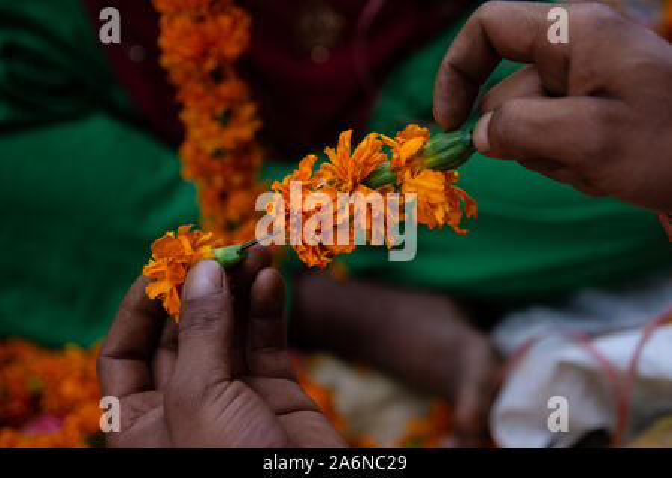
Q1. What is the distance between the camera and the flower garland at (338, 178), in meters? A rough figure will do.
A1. 0.30 m

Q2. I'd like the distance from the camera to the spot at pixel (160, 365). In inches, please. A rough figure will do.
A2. 13 in

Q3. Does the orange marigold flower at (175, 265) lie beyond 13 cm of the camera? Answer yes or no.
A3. Yes

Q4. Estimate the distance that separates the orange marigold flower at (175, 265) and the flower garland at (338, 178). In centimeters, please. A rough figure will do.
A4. 7 cm

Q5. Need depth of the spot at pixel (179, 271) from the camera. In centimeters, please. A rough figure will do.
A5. 31 cm

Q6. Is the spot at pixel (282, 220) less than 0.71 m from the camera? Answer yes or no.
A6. Yes

